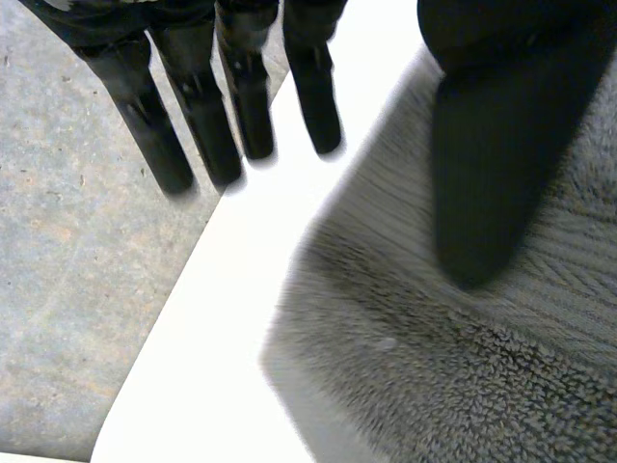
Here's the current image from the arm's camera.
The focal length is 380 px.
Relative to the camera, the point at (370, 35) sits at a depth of 13 in.
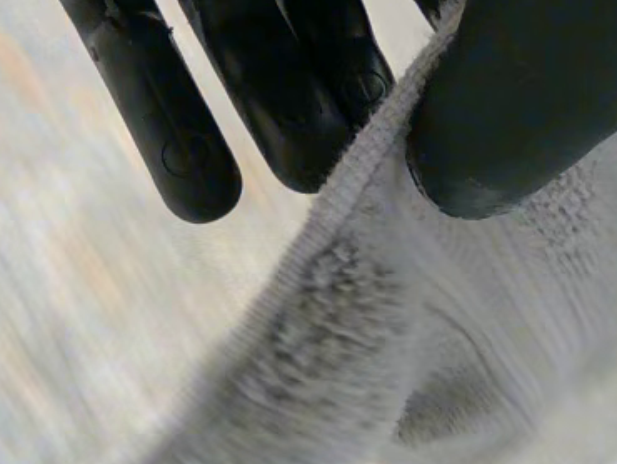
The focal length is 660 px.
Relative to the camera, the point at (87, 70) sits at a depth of 22 in.
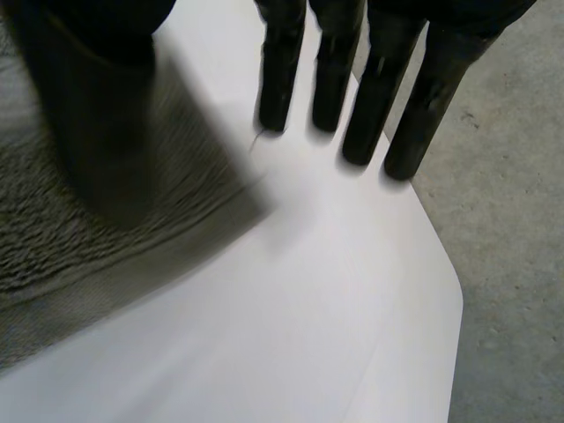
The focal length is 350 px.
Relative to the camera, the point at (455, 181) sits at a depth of 19 in.
